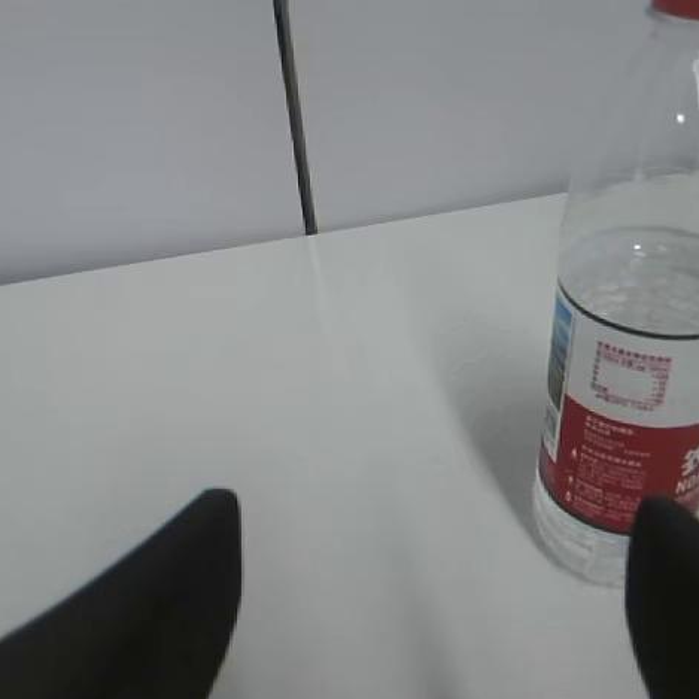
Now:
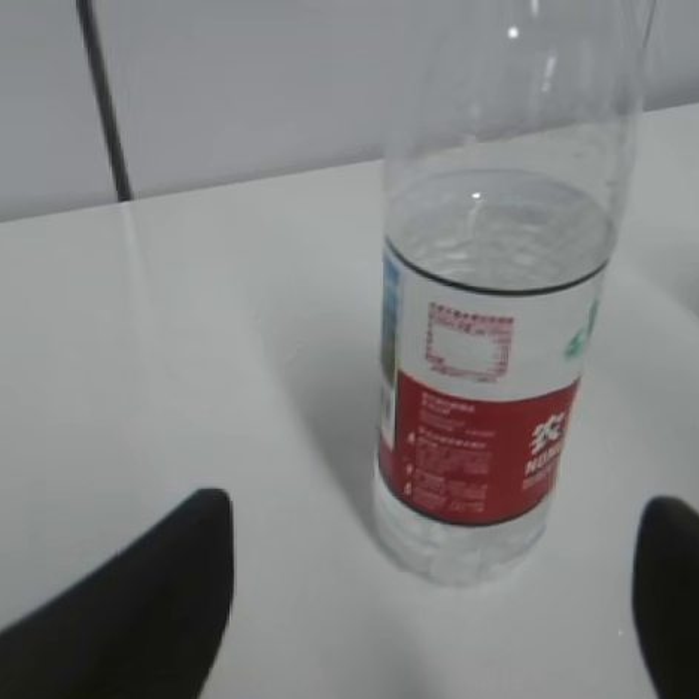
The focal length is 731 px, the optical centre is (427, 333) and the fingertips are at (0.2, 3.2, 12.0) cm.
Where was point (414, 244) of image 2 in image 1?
[582, 288]
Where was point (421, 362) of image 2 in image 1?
[587, 390]
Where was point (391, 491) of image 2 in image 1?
[551, 497]
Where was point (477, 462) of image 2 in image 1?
[633, 479]
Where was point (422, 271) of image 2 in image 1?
[592, 316]
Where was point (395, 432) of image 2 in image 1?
[559, 447]
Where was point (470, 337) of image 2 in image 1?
[631, 371]
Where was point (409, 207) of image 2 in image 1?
[578, 257]
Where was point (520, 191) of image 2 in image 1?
[679, 248]
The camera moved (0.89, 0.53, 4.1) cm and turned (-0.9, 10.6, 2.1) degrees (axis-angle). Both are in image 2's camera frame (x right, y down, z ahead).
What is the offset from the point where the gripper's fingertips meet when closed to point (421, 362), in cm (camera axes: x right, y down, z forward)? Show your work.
In image 1: (587, 390)
Lens distortion: small
Without the rotation = (587, 390) rotated by (0.9, -10.6, -2.1) degrees = (451, 374)
Disparity in x = 451 - 421 = 30 px
Pixels from centre = 451 - 427 = 24 px
Depth = (focal length · move right - pixels from centre · move ahead) / disparity = (731 · 0.89 - 24 · 4.1) / 30 = (650.59 - 98.4) / 30 = 552.19 / 30 = 18.4 cm
Right of the camera = (x - centre x) · depth / focal length = (421 - 427) · 18.4 / 731 = -0.2 cm
Down from the camera = (y - centre y) · depth / focal length = (362 - 333) · 18.4 / 731 = 0.7 cm
Offset = (right, down, depth) - fingertips = (-0.2, 0.7, 18.4) - (0.2, 3.2, 12.0) = (-0.4, -2.5, 6.4) cm
Between the fingers? no
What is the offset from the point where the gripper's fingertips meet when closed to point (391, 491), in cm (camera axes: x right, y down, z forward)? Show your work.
In image 1: (551, 497)
Lens distortion: small
Without the rotation = (551, 497) rotated by (0.9, -10.6, -2.1) degrees = (420, 481)
Disparity in x = 420 - 391 = 29 px
Pixels from centre = 420 - 427 = -7 px
Depth = (focal length · move right - pixels from centre · move ahead) / disparity = (731 · 0.89 - (-7) · 4.1) / 29 = (650.59 - (-28.7)) / 29 = 679.29 / 29 = 23.4 cm
Right of the camera = (x - centre x) · depth / focal length = (391 - 427) · 23.4 / 731 = -1.2 cm
Down from the camera = (y - centre y) · depth / focal length = (491 - 333) · 23.4 / 731 = 5.1 cm
Offset = (right, down, depth) - fingertips = (-1.2, 5.1, 23.4) - (0.2, 3.2, 12.0) = (-1.4, 1.9, 11.4) cm
Between the fingers? no
